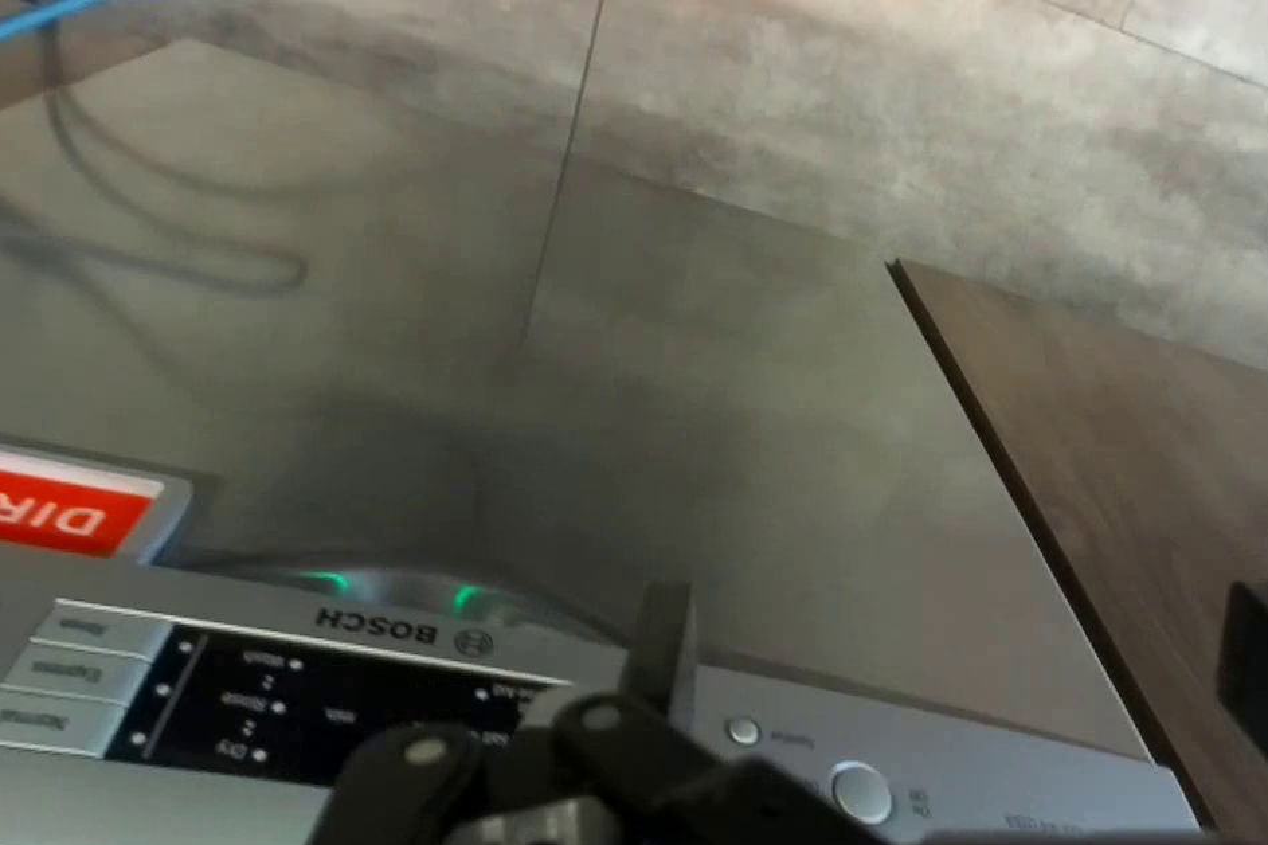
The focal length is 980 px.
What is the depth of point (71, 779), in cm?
23.7
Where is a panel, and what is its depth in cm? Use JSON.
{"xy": [222, 813], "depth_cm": 24.3}
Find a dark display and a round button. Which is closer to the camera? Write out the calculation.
Dark display: at (343, 692), depth ≈ 27.9 cm
Round button: at (864, 793), depth ≈ 31.9 cm
Comparison: 27.9 < 31.9
Answer: dark display
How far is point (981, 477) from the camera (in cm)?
56.8
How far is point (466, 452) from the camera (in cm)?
42.0
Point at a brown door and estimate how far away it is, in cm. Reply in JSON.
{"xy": [1161, 472], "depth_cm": 68.0}
